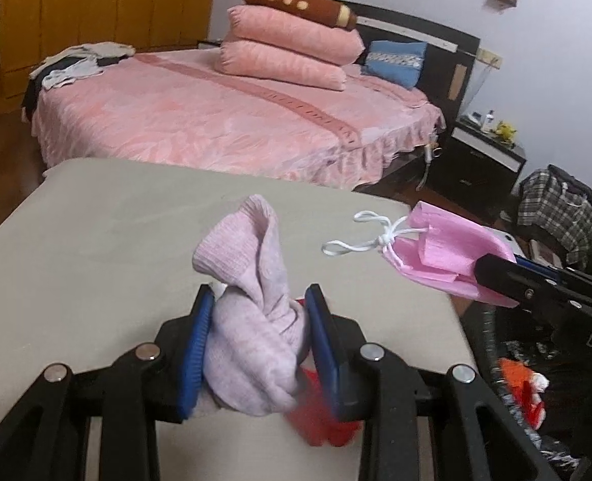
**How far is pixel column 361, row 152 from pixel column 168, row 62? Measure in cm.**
111.5 cm.

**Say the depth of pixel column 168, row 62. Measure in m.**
1.336 m.

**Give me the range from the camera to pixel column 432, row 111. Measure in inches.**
64.9 in.

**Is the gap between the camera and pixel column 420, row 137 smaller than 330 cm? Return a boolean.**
True

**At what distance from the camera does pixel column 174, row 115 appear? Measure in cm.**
73.5 cm.

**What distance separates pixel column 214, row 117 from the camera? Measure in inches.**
30.6 in.

